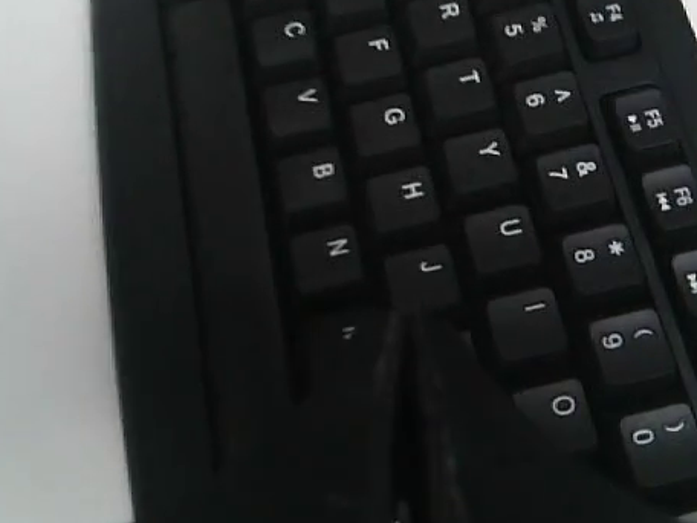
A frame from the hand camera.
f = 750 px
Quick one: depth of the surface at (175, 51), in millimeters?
187

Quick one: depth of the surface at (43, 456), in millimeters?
180

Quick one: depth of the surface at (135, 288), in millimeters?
175

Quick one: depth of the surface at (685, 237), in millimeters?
158

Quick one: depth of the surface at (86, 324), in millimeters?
187

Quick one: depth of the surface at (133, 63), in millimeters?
189

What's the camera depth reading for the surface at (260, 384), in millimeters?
162

